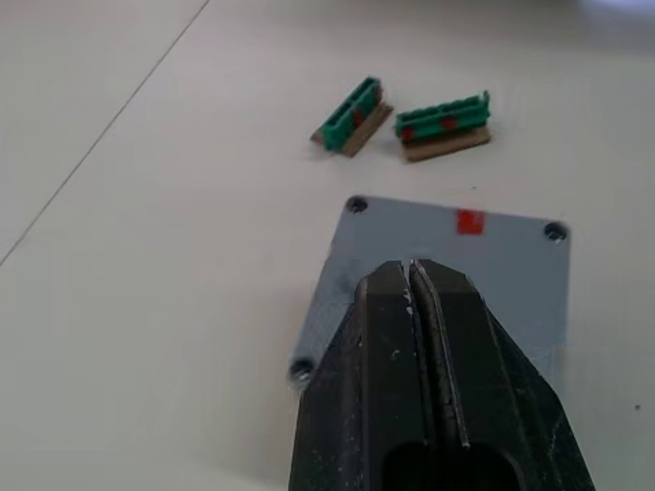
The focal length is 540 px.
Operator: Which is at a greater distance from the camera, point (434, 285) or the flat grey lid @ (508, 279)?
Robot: The flat grey lid @ (508, 279).
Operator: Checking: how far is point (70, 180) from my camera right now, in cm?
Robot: 30.5 cm.
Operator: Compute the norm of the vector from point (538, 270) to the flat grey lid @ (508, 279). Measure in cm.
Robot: 1.0 cm.
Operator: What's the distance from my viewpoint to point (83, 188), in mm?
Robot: 300 mm.
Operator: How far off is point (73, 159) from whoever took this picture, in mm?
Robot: 315 mm.
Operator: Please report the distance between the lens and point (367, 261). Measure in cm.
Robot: 17.3 cm.
